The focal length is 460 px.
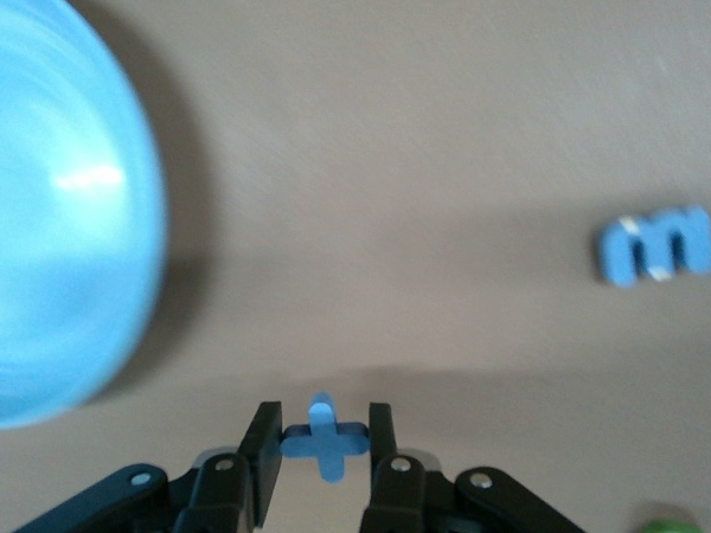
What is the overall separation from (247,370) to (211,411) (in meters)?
0.028

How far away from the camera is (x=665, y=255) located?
0.174m

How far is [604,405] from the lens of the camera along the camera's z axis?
191 mm

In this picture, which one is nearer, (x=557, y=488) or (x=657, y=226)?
(x=657, y=226)

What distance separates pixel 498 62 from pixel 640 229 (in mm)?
83

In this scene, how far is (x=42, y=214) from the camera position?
0.202 metres

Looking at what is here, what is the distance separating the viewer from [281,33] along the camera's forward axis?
0.184 metres

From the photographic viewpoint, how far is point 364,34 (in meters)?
0.181

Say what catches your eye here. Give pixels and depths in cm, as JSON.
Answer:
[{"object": "small blue t-shaped letter", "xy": [322, 437], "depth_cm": 15.5}]

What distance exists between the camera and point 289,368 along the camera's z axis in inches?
8.07

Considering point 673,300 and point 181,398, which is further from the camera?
point 181,398

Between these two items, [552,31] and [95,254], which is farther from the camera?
[95,254]

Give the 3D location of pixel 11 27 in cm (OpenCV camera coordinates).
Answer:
(-14.2, -9.9, 18.9)

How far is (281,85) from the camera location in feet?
0.614

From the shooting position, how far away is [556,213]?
18.2 cm

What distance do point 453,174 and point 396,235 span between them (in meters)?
0.033

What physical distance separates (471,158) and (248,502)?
0.143 metres

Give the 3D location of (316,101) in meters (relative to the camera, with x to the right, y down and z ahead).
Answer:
(-0.016, -0.067, 0.186)
